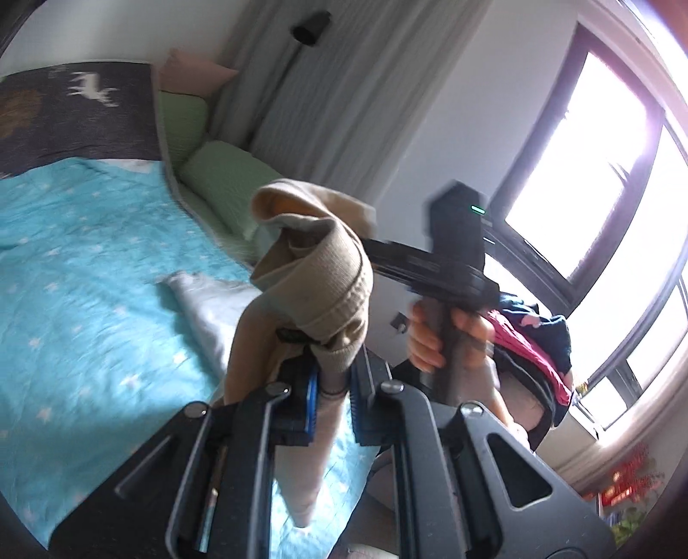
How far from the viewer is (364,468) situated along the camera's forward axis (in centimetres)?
36.8

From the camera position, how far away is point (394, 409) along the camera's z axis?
0.229ft

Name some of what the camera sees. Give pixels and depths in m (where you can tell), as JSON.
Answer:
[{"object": "bright window", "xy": [594, 171]}, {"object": "beige sweatshirt", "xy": [318, 284], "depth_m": 0.082}]

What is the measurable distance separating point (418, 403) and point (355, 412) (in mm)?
19

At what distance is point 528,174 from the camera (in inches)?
30.82

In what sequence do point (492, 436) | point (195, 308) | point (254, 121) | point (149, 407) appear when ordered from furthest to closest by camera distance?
point (254, 121) → point (195, 308) → point (149, 407) → point (492, 436)

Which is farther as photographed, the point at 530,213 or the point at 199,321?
the point at 530,213

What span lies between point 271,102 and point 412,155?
653mm

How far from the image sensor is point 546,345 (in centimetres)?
41.8

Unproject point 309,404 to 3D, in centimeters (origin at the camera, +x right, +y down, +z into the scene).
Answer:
(-0.7, 4.0, 7.4)

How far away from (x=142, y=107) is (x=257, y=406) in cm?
116.3

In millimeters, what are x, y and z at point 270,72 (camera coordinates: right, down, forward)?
(-283, -906, 914)

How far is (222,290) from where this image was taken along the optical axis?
1.673 feet

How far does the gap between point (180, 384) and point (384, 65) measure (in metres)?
1.104

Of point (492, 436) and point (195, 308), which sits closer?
point (492, 436)

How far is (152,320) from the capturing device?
15.50 inches

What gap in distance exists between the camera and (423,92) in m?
0.720

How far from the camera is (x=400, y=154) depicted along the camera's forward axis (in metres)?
0.849
